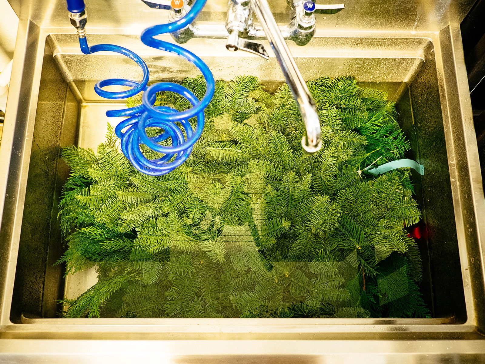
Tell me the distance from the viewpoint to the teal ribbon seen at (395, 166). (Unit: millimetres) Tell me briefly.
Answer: The teal ribbon seen at (395, 166) is at a depth of 614 mm.
